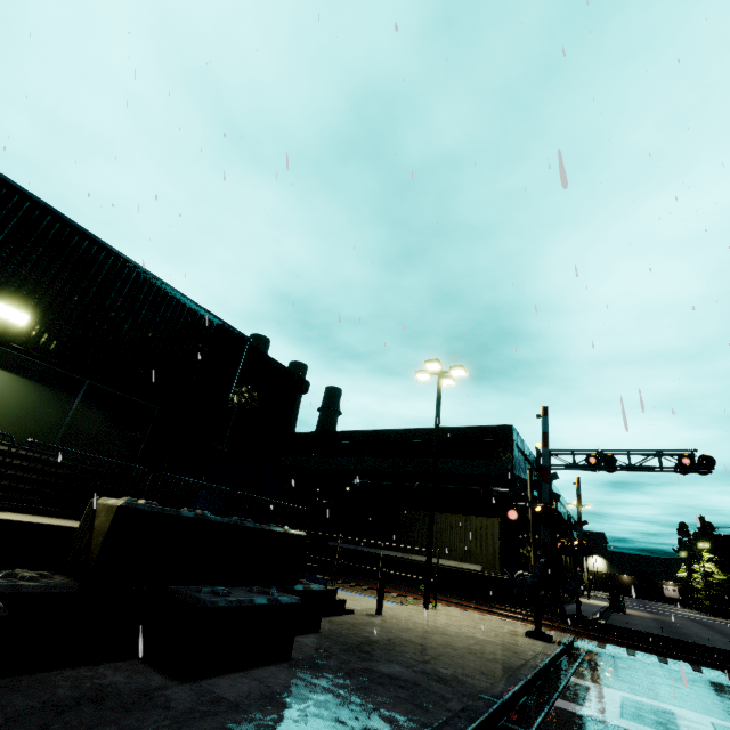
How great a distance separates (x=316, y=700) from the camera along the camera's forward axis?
4445 millimetres

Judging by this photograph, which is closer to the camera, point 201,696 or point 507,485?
point 201,696

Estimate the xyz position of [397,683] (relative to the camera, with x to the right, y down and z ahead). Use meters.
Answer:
(0.49, 4.77, 5.46)

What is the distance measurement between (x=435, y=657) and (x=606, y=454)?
18326 mm

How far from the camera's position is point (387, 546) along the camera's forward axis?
22156mm

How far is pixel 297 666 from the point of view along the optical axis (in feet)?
18.0

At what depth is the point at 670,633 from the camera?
72.3 ft

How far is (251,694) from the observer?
435 cm

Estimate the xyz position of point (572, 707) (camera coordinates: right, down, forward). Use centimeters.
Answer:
(370, 612, 652)

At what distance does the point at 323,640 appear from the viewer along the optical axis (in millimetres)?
7152

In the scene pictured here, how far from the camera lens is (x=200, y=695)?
411 cm

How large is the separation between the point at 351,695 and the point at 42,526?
186 inches

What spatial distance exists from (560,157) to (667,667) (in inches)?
632

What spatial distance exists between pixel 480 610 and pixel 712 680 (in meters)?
6.82

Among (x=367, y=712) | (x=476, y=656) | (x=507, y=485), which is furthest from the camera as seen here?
(x=507, y=485)

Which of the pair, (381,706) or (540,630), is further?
(540,630)

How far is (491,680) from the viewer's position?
6.36 m

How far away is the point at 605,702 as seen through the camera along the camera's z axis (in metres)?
7.13

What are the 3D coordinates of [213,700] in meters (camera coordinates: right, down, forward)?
(-1.67, 3.71, 4.03)

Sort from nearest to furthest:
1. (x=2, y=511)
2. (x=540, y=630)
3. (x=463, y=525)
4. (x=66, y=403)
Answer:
(x=2, y=511) < (x=66, y=403) < (x=540, y=630) < (x=463, y=525)

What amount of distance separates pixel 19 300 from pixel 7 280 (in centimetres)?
37

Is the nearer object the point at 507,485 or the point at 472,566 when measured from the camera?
the point at 472,566

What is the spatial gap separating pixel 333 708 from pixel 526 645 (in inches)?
324
